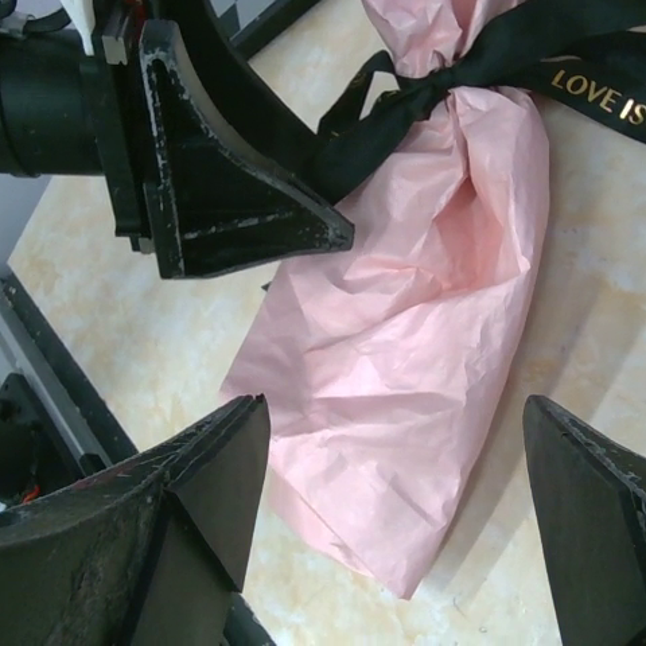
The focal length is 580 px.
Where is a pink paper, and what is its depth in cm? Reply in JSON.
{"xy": [376, 355], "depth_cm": 27.0}
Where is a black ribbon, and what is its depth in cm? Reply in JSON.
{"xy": [559, 47], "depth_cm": 26.0}
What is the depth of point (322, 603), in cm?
31.5
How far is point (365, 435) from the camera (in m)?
0.254
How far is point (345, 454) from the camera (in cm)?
25.7
